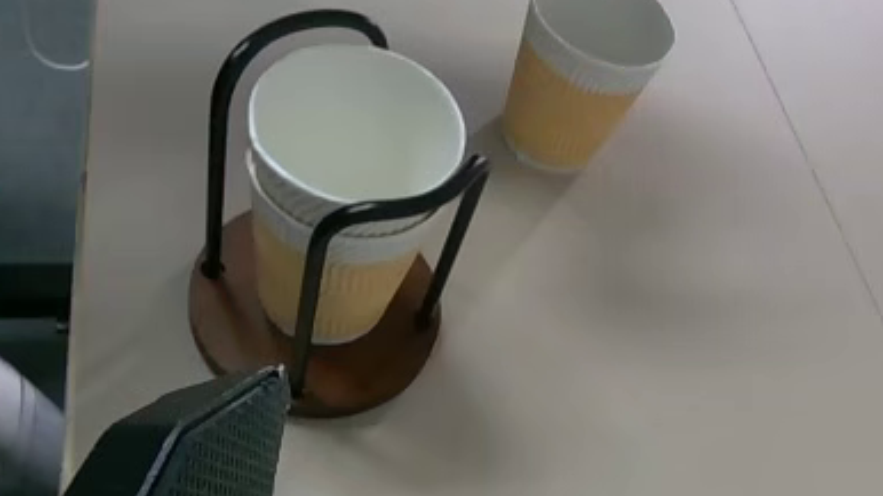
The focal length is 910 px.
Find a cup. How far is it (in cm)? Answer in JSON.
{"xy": [547, 108], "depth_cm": 42.7}
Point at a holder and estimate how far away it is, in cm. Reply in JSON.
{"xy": [369, 369], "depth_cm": 35.8}
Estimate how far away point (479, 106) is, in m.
0.464
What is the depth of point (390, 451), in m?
0.348
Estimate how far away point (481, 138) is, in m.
0.453
